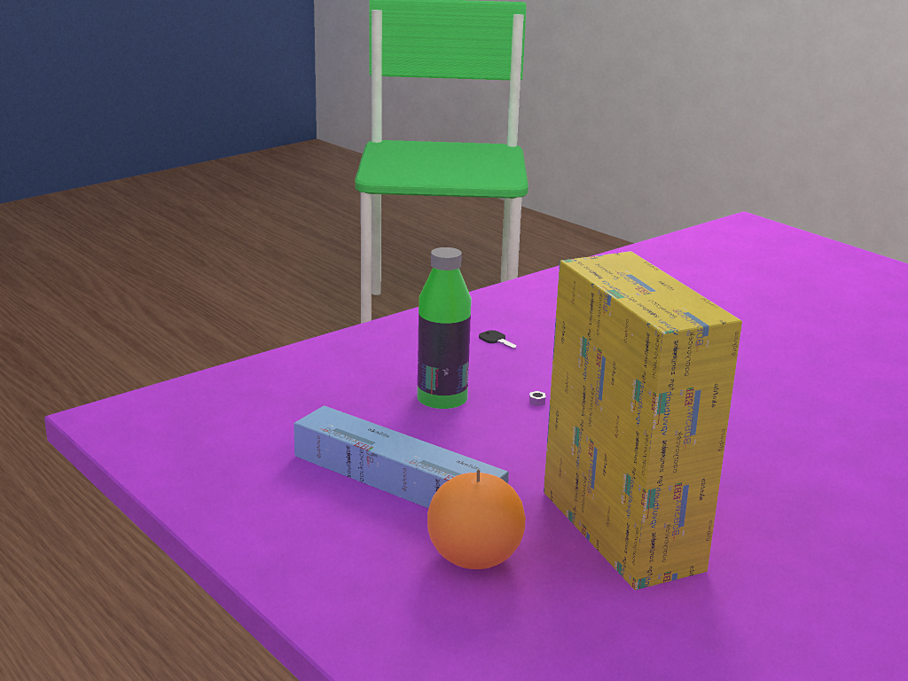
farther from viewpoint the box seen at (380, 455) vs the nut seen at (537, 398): the nut
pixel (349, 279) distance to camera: 3.7 metres
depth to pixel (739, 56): 3.5 metres
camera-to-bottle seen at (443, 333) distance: 1.2 metres
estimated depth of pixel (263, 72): 4.8 metres
